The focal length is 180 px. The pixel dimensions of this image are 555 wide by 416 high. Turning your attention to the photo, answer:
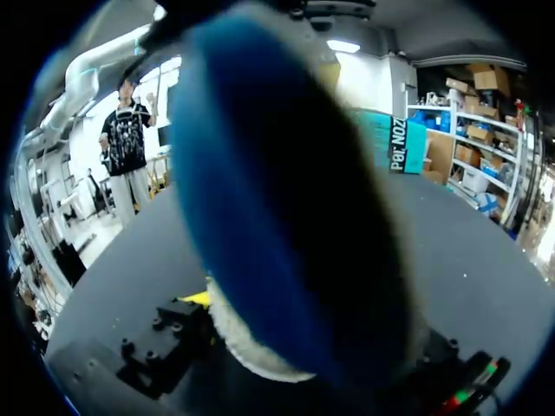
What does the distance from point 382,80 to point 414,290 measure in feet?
13.968

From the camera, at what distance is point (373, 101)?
2800 millimetres

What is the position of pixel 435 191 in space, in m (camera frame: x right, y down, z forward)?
(0.316, -0.064, 0.295)

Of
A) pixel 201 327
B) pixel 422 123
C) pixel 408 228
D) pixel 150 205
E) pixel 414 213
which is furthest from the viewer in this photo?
pixel 422 123

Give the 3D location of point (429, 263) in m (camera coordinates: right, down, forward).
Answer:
(0.132, 0.040, 0.131)

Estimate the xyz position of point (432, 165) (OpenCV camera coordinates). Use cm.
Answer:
(164.1, -63.9, 154.1)

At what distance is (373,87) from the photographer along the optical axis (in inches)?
103.59

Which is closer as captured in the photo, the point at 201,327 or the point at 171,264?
the point at 201,327

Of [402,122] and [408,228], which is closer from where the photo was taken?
[408,228]

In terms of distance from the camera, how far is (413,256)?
143 mm

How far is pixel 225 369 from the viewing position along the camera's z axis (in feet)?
0.230

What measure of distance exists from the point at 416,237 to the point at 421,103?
4.160m

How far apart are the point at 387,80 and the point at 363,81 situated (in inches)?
23.67

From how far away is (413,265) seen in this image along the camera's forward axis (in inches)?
5.21

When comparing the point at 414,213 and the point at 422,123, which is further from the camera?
the point at 422,123

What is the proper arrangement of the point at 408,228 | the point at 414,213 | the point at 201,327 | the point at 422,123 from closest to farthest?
1. the point at 201,327
2. the point at 408,228
3. the point at 414,213
4. the point at 422,123

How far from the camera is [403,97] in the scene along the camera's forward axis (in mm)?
2578

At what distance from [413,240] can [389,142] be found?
304mm

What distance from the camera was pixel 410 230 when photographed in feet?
0.592

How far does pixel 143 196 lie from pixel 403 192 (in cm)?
188.3

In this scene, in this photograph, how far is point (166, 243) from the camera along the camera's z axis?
17.6 cm

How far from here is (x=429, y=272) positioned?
0.122 m

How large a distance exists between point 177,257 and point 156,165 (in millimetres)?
3598
